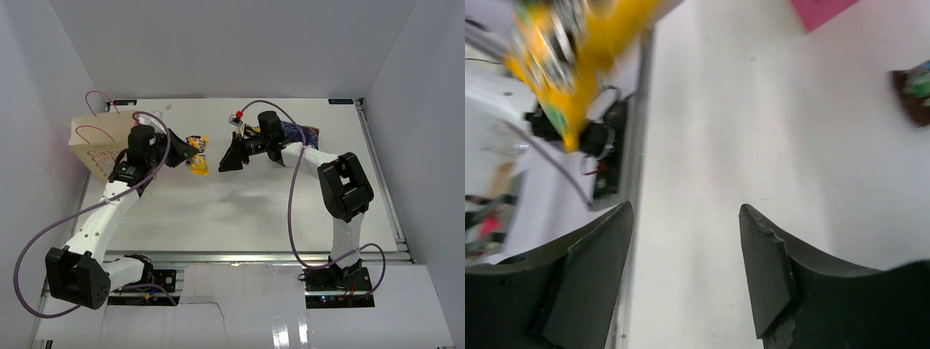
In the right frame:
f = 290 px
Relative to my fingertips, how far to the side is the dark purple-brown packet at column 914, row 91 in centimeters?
For the dark purple-brown packet at column 914, row 91: 17.9 centimetres to the right.
